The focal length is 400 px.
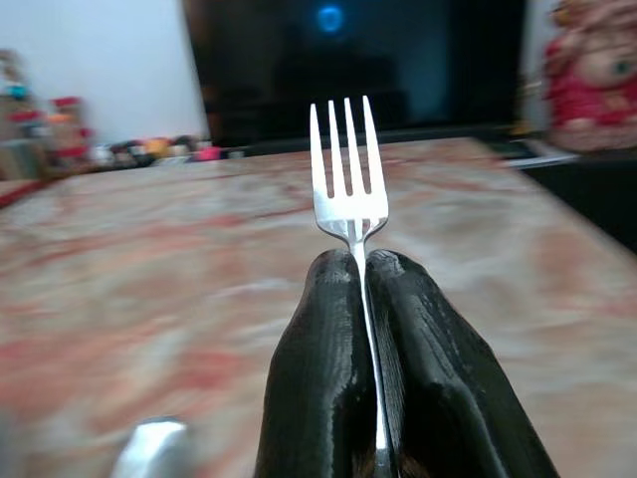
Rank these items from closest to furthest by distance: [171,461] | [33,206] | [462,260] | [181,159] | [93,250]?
[171,461] → [462,260] → [93,250] → [33,206] → [181,159]

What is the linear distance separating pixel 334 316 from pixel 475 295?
288 millimetres

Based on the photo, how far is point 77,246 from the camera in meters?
0.522

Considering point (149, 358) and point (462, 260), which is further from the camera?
point (462, 260)

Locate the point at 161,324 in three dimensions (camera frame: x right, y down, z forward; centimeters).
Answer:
(-13.1, 7.9, 34.1)

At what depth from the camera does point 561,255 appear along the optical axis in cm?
36.5

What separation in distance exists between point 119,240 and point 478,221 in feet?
1.469

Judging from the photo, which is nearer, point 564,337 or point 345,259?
point 345,259

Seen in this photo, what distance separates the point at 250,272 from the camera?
404mm

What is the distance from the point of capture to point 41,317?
37.6 centimetres

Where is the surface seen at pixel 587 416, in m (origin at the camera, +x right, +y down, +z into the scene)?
(0.149, 0.101, 0.214)

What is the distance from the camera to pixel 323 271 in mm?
86

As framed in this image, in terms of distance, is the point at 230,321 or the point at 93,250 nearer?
the point at 230,321

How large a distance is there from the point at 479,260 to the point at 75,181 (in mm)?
901

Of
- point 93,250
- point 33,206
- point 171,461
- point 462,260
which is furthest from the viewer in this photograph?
point 33,206

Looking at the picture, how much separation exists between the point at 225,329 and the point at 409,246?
203mm

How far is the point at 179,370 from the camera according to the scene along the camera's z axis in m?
0.285

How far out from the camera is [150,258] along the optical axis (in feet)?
1.517

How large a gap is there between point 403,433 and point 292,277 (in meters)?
0.320

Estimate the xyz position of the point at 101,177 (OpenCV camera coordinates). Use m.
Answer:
(-0.492, -0.124, 0.918)

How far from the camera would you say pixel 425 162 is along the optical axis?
76.7cm

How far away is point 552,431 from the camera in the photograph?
0.209m

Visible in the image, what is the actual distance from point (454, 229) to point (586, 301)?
0.513ft
